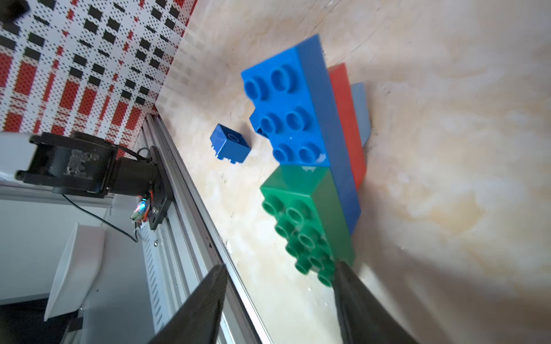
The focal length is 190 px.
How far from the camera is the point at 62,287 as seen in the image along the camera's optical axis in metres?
0.467

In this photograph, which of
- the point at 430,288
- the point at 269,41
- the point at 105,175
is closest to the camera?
the point at 430,288

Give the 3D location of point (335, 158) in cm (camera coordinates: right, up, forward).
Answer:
(2.8, 0.5, 9.1)

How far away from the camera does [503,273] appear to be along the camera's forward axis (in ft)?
0.263

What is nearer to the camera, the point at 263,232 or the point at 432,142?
the point at 432,142

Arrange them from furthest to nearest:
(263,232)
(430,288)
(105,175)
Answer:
(105,175) > (263,232) > (430,288)

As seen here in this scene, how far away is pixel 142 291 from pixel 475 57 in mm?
451

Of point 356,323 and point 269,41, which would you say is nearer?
point 356,323

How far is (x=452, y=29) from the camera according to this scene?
0.367ft

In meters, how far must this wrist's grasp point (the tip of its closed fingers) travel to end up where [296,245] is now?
0.017

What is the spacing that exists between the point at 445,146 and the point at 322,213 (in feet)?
0.251

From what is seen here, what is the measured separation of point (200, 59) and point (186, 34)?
0.191 meters

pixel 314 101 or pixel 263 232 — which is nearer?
pixel 314 101

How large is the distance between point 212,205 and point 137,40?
0.539m

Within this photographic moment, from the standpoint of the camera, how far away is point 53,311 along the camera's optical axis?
49.6 centimetres

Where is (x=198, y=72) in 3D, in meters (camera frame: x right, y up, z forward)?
(-0.154, 0.175, 0.376)

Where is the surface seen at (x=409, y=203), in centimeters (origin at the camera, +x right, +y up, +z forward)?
(7.3, -1.8, 10.7)

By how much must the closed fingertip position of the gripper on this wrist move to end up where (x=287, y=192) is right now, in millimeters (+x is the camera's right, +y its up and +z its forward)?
(4, 41, -9)

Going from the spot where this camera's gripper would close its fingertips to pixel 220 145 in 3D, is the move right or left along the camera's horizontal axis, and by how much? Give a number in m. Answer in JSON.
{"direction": "left", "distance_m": 0.058}

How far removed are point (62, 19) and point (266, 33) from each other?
0.518 m

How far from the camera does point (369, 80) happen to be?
139 millimetres

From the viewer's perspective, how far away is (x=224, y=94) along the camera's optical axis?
28.3 centimetres

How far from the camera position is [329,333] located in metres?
0.118

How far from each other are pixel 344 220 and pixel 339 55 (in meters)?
0.129

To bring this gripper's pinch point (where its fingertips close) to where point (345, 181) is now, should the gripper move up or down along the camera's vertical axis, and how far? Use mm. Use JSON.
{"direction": "up", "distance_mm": 45}

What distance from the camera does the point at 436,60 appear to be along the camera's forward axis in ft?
0.373

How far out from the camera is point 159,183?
0.338m
